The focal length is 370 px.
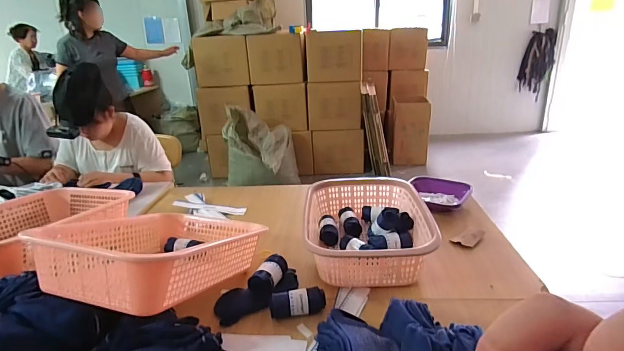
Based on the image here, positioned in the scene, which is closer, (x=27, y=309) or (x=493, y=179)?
(x=27, y=309)

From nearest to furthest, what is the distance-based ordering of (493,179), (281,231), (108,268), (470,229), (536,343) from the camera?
(536,343) < (108,268) < (470,229) < (281,231) < (493,179)

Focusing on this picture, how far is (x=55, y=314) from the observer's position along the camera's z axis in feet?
1.94

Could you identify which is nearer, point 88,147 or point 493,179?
point 88,147

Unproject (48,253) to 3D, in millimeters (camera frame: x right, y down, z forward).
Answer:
(-451, 133, 640)

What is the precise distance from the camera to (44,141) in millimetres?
1581

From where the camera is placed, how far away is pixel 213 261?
679 millimetres

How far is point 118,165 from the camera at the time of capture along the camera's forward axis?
1.52 meters

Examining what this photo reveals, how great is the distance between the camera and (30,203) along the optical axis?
3.364 ft

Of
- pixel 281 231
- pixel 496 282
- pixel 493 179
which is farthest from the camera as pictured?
pixel 493 179

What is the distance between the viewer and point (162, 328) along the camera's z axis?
0.59 metres

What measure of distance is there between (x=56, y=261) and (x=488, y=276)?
32.08 inches

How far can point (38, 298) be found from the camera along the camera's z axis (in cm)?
59.7

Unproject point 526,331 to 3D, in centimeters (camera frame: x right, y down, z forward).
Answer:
(8.5, 6.2, 14.8)

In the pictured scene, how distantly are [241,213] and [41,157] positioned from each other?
1078mm

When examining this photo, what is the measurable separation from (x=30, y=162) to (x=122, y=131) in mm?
430

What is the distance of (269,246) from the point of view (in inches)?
36.81

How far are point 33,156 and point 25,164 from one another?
0.161ft

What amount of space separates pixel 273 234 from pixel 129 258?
488mm

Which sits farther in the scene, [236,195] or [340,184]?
[236,195]

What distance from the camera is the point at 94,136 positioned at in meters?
1.43

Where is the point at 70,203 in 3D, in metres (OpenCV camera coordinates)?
(-0.702, 0.082, 1.089)

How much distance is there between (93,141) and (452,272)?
1384mm
